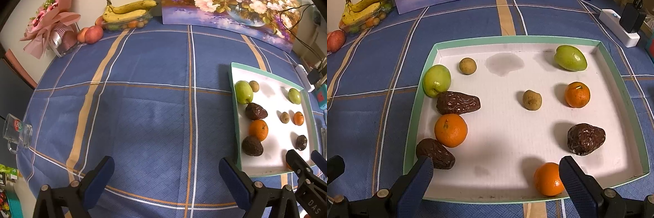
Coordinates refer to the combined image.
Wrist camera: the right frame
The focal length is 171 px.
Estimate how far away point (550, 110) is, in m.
0.216
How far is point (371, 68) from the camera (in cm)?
28.7
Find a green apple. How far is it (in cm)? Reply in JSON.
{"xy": [436, 80], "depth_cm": 20.9}
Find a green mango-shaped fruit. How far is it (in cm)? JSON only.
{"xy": [570, 58], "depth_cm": 22.2}
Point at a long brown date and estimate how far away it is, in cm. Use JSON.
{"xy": [457, 103], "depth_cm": 20.2}
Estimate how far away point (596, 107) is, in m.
0.214
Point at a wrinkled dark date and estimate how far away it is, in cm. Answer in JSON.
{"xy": [586, 139], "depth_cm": 16.2}
